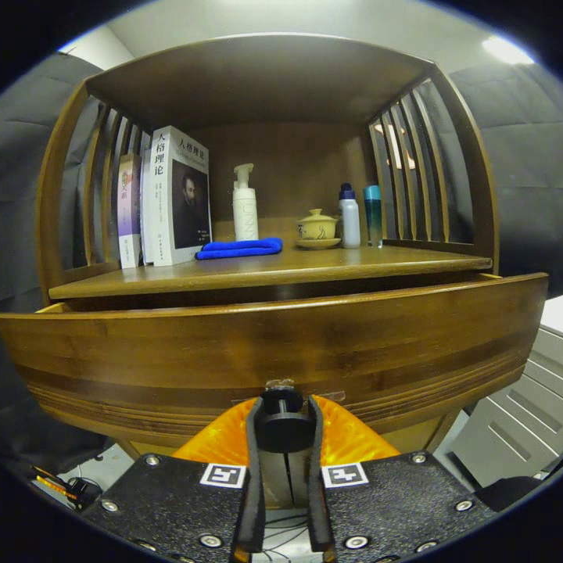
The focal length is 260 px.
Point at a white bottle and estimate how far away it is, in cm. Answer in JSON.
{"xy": [244, 196], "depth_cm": 42.9}
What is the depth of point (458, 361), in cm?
16.2
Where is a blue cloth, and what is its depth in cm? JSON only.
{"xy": [262, 247], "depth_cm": 40.5}
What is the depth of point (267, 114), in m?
0.440
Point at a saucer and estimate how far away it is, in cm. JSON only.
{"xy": [324, 243], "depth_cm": 43.9}
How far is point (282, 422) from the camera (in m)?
0.112
